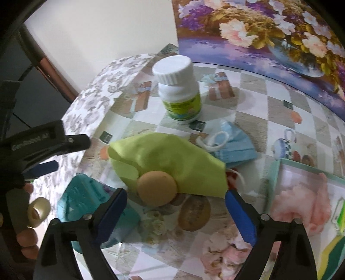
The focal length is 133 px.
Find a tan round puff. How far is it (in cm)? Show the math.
Position in the image: (156, 188)
Endpoints: (138, 194), (175, 182)
Apparent size = sqrt((175 - 138)**2 + (194 - 182)**2) = 39 px
Physical size ~ 4.7 cm
Distance from the camera = focal length * physical size / apparent size = 133 * 4.7 / 39 = 16.0 cm
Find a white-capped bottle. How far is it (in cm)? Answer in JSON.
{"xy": [178, 90], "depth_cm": 15.1}
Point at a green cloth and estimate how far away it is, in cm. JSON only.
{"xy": [164, 159], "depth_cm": 16.3}
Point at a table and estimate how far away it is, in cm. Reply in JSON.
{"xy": [254, 112], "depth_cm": 19.5}
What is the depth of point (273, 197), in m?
0.12
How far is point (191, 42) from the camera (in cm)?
24.6
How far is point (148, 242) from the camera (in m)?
0.15
